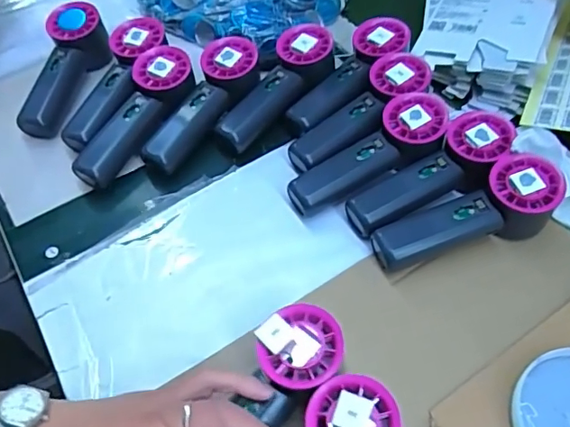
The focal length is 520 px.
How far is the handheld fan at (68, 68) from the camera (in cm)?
54.2
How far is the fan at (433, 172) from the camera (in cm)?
45.0
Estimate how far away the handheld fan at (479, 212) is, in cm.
42.5
